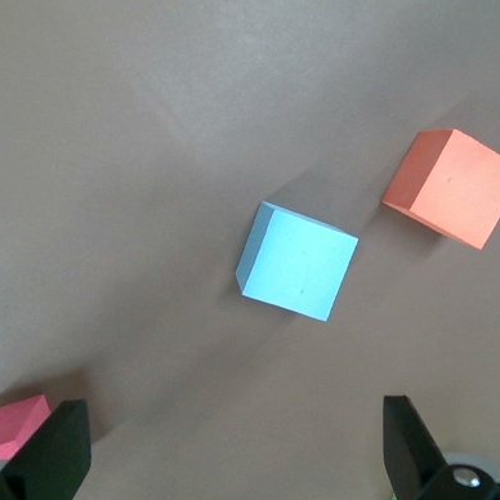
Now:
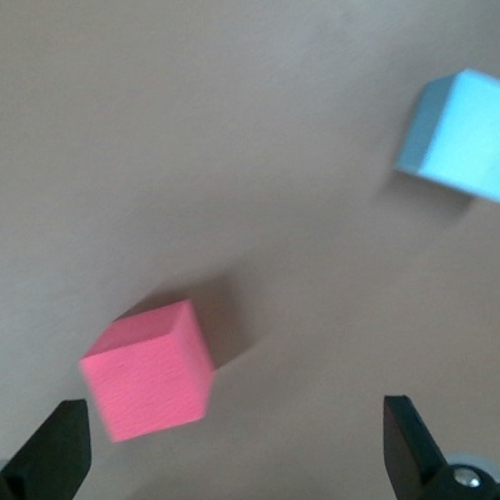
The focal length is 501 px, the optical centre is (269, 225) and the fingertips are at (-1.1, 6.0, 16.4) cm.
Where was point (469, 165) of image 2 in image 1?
[284, 289]
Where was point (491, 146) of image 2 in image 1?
[302, 273]
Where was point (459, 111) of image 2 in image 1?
[275, 243]
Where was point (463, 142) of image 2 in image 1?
[278, 270]
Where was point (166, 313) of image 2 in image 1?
[20, 410]
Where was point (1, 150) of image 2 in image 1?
out of view
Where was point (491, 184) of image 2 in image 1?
[303, 305]
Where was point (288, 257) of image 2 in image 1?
[140, 352]
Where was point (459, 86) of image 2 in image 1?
[275, 222]
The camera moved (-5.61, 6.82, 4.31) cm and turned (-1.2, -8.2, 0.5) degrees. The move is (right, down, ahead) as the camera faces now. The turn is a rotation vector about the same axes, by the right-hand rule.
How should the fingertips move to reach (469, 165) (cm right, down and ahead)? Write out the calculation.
In image 1: (284, 289)
Lens distortion: small
Corrected for the turn = (284, 289) rotated by (1.2, 8.2, -0.5) degrees = (357, 279)
Shift in y = 279 − 165 = 114 px
Pixels from centre = 279 − 225 = 54 px
Depth = (focal length × move down − pixels from centre × move ahead) ÷ shift = (501 × 6.82 − 54 × 4.31) ÷ 114 = (3416.82 − 232.74) ÷ 114 = 3184.08 ÷ 114 = 27.9 cm
Right of the camera = (x − centre x) × depth ÷ focal length = (469 − 269) × 27.9 ÷ 501 = 11.1 cm
Down from the camera = (y − centre y) × depth ÷ focal length = (165 − 225) × 27.9 ÷ 501 = -3.3 cm
Offset = (right, down, depth) − fingertips = (11.1, -3.3, 27.9) − (-1.1, 6.0, 16.4) = (12.2, -9.3, 11.5) cm
Is that point where the fingertips would close? no
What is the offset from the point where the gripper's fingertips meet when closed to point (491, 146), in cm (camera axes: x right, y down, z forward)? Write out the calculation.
In image 1: (302, 273)
Lens distortion: small
Corrected for the turn = (302, 273) rotated by (1.2, 8.2, -0.5) degrees = (375, 263)
Shift in y = 263 − 146 = 117 px
Pixels from centre = 263 − 225 = 38 px
Depth = (focal length × move down − pixels from centre × move ahead) ÷ shift = (501 × 6.82 − 38 × 4.31) ÷ 117 = (3416.82 − 163.78) ÷ 117 = 3253.04 ÷ 117 = 27.8 cm
Right of the camera = (x − centre x) × depth ÷ focal length = (491 − 269) × 27.8 ÷ 501 = 12.3 cm
Down from the camera = (y − centre y) × depth ÷ focal length = (146 − 225) × 27.8 ÷ 501 = -4.4 cm
Offset = (right, down, depth) − fingertips = (12.3, -4.4, 27.8) − (-1.1, 6.0, 16.4) = (13.4, -10.4, 11.4) cm
Is that point where the fingertips would close? no
